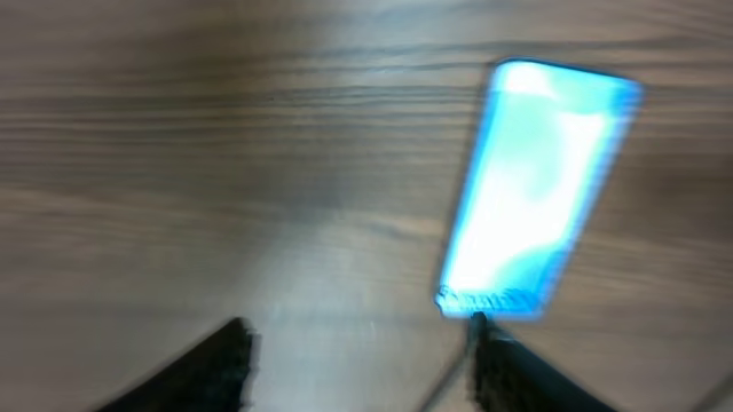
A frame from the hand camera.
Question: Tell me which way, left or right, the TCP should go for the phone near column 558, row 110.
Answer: right

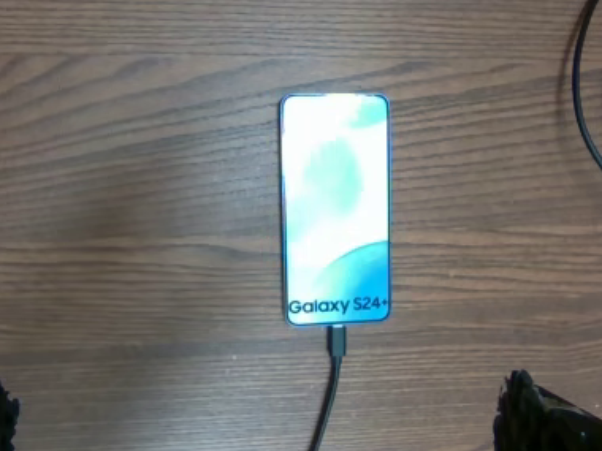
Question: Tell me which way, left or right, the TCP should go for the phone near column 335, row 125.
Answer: right

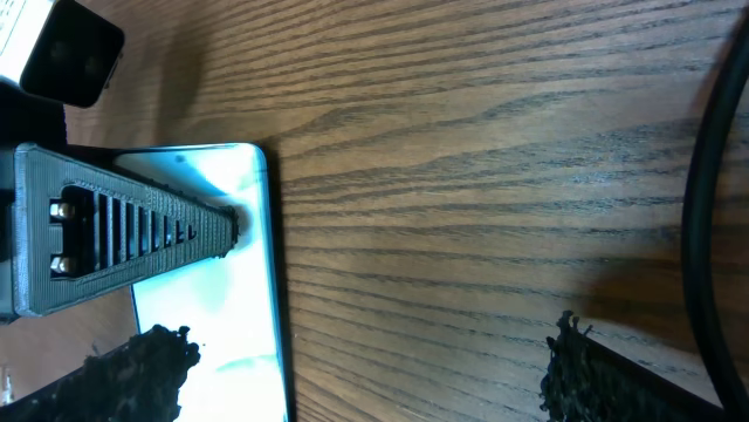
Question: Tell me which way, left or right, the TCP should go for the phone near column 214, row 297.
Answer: left

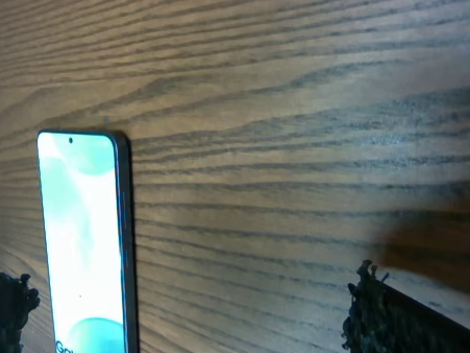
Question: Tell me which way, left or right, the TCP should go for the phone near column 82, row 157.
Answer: left

